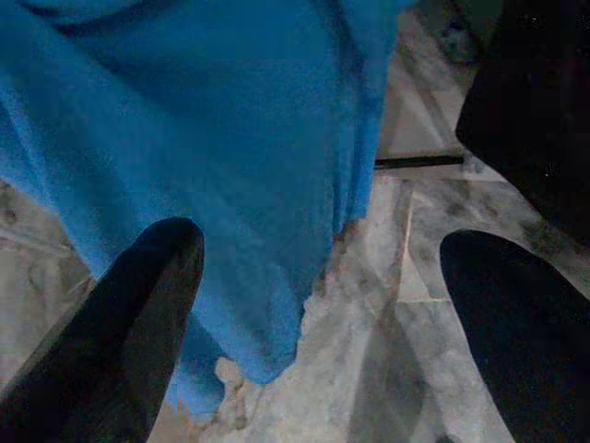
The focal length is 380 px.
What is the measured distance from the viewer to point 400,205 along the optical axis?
0.838 meters

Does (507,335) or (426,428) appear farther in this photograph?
(426,428)

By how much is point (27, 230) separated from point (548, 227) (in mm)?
1141

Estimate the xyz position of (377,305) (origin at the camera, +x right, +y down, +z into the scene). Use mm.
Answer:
(151, 160, 732)

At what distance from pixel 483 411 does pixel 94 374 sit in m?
0.743

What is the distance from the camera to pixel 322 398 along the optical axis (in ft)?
2.142

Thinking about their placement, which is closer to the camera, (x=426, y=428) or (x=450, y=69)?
(x=426, y=428)

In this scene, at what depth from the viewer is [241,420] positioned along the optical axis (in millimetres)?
638

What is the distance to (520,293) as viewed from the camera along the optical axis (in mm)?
70

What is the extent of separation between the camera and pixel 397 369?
2.210 feet

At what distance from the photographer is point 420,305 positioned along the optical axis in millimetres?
731

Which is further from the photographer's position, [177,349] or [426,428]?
[426,428]

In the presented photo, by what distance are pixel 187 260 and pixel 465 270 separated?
64 millimetres

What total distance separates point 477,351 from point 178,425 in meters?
0.682

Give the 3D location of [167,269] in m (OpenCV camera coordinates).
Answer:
(-0.026, 0.009, 0.073)

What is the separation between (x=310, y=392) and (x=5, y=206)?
792 mm

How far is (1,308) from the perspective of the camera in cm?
74.7

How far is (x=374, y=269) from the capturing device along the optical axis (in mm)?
766

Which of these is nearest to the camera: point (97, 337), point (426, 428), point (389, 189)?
point (97, 337)

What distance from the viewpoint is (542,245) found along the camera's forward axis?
0.792 metres

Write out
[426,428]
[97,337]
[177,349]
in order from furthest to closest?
1. [426,428]
2. [177,349]
3. [97,337]

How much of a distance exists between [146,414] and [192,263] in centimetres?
3.3

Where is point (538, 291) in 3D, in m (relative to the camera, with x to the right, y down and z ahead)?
(0.044, 0.012, 0.068)
